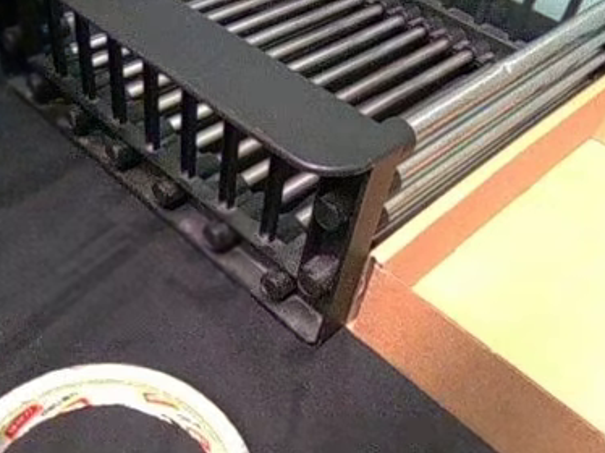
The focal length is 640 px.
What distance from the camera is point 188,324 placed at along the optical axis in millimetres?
226

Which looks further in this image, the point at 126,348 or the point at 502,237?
the point at 502,237

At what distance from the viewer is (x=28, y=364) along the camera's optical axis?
20.5cm

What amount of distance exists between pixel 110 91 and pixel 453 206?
0.15m

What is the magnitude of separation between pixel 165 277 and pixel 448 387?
11.1 cm

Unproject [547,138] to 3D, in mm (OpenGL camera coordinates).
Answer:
(103, 37, -283)

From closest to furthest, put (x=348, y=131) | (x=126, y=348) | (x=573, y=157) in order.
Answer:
(x=348, y=131)
(x=126, y=348)
(x=573, y=157)

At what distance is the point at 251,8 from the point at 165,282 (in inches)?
8.24

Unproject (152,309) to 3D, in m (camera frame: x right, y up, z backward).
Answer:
(-0.055, -0.030, -0.229)

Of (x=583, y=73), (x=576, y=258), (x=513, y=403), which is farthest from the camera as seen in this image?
(x=583, y=73)

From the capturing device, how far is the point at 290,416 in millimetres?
204

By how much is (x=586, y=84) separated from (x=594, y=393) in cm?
16.5

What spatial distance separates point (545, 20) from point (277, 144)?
0.35 m

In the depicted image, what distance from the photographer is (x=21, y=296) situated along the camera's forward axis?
8.85 inches

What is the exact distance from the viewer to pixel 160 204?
26.1 centimetres

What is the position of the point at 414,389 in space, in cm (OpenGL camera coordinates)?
(3.9, -5.6, -21.9)

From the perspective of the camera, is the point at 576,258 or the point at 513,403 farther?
the point at 576,258

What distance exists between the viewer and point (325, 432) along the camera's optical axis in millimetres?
202

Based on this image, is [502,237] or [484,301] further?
[502,237]

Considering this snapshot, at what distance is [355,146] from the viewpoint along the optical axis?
169 millimetres

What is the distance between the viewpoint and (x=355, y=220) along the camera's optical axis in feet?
0.60

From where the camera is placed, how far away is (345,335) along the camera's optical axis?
0.761 ft

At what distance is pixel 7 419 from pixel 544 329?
19.4cm
